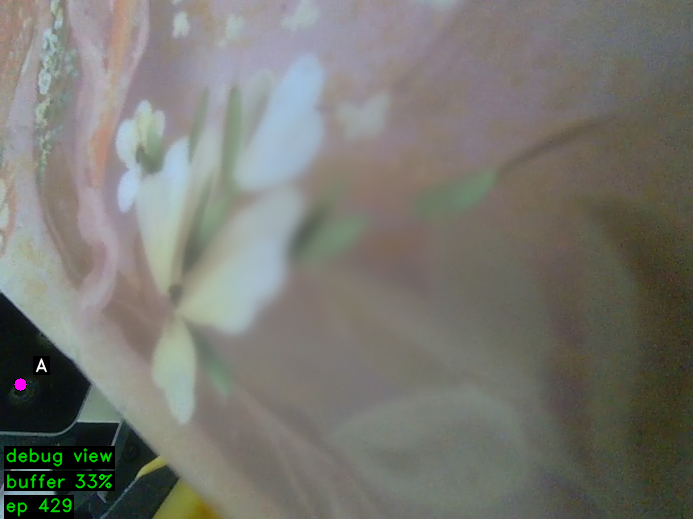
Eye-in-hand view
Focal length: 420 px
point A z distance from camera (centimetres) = 12.2
